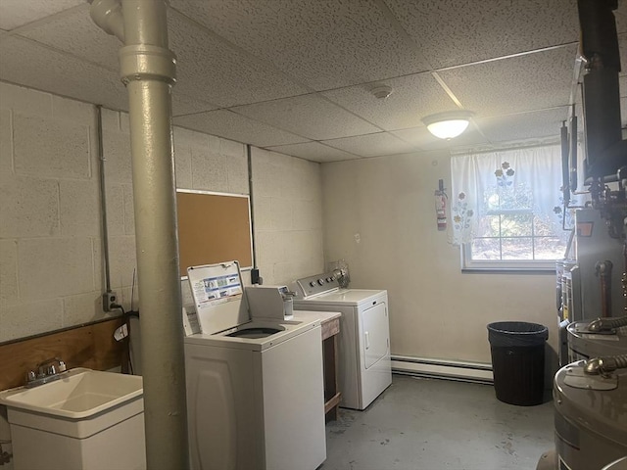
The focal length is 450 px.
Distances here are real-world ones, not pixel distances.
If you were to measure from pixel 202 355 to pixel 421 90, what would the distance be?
77.6 inches

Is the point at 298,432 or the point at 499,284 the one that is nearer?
the point at 298,432

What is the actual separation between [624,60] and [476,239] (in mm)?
2455

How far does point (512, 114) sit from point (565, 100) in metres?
0.36

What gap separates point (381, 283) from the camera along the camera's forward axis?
4.75m

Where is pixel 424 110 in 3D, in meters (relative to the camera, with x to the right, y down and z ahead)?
(0.71, -0.79, 2.85)

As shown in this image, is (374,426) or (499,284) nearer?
(374,426)

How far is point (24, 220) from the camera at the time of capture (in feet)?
7.11

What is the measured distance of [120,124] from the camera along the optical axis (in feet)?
8.76

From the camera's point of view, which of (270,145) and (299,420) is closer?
(299,420)

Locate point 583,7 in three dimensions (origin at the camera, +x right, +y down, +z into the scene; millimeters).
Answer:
(898, -757, 1494)

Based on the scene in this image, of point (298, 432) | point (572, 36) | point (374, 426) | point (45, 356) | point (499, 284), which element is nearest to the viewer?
point (572, 36)

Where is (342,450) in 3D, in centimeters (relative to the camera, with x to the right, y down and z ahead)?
(20, 151, 315)

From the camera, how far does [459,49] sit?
190 centimetres

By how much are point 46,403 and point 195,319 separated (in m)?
0.98

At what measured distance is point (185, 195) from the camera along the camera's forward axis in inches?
122

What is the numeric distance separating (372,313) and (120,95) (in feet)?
8.85

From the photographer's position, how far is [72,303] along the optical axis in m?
2.36

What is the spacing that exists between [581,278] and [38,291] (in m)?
3.05

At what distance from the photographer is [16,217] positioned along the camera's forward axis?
2137 mm

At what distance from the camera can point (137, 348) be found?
8.69ft

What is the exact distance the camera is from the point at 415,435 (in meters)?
3.32

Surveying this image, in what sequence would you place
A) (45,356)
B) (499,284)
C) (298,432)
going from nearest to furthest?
(45,356), (298,432), (499,284)
